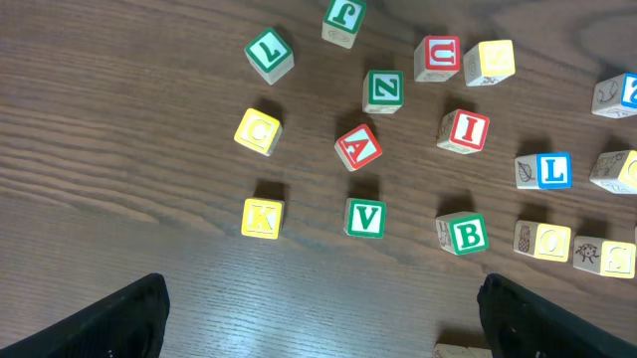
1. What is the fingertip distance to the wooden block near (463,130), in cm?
22.7 cm.
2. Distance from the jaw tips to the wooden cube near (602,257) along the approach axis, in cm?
14.6 cm.
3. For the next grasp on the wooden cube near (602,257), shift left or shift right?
Right.
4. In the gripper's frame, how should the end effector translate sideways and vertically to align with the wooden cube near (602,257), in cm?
24.1 cm right; 10.7 cm down.
